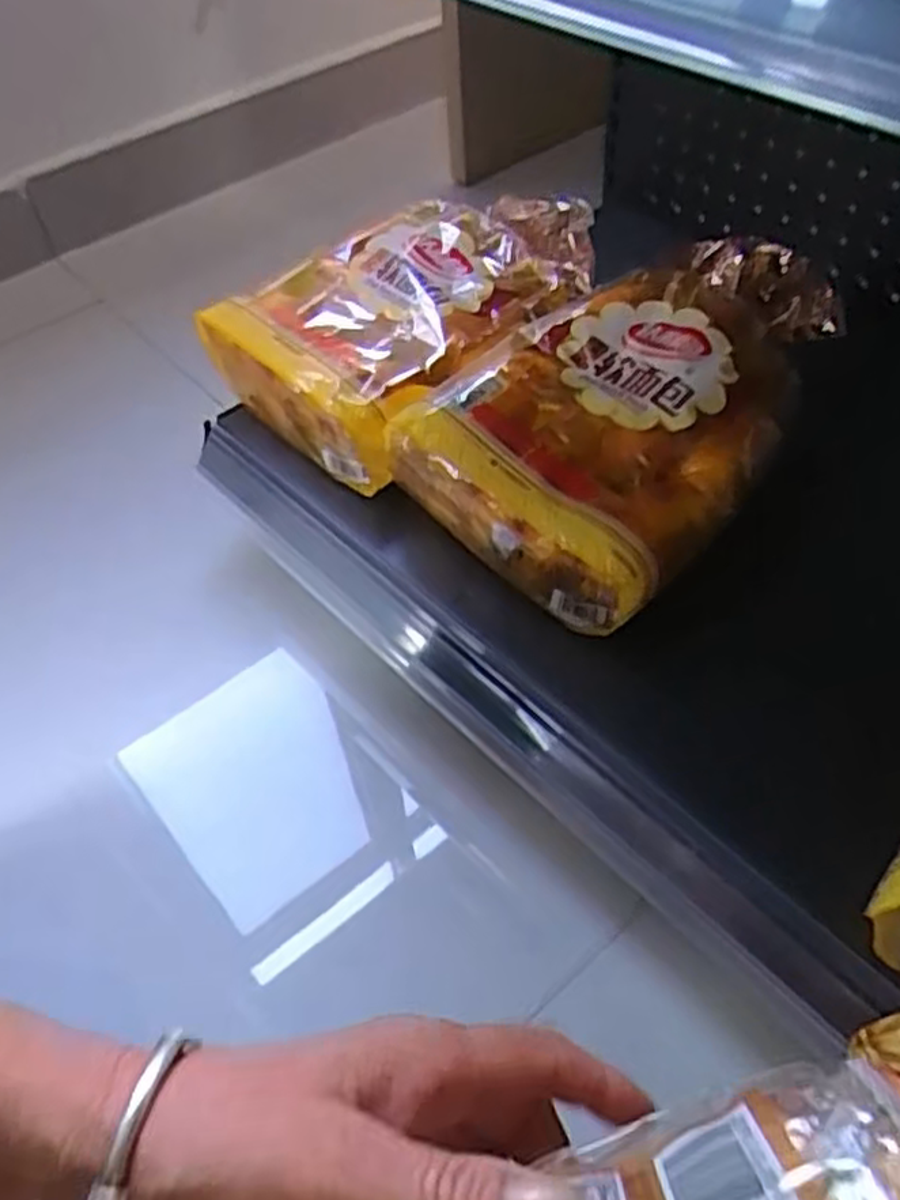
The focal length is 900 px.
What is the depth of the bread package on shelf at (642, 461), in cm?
55.7
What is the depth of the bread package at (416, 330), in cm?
64.5
